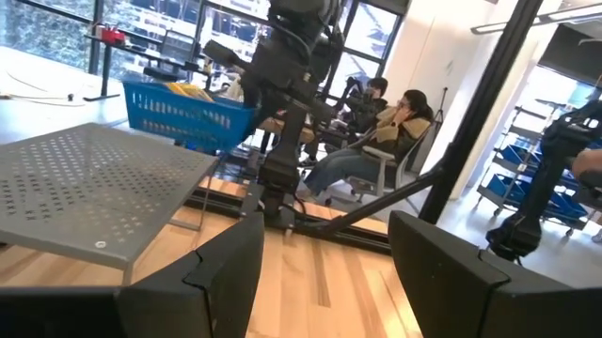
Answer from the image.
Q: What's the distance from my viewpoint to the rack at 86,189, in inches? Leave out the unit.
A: 13.5
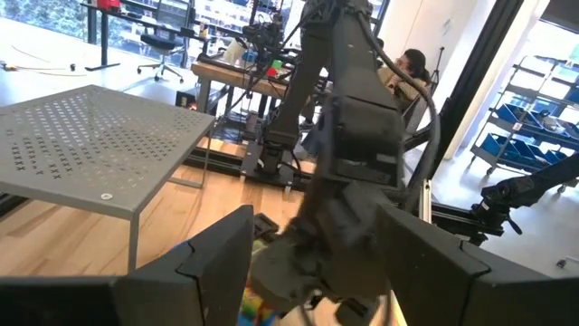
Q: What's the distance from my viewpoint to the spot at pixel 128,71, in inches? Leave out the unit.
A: 158.1
